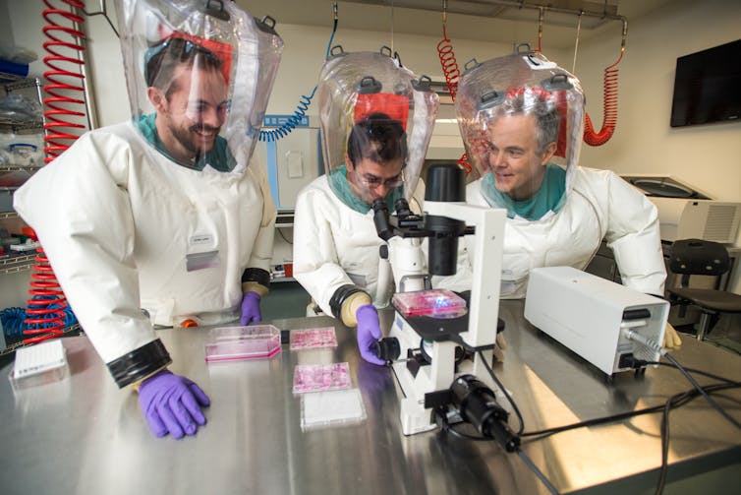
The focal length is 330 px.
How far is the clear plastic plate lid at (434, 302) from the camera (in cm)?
61.8
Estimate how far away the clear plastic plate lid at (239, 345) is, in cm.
83.6
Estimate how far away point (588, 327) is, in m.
0.753
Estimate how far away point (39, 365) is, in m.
0.755
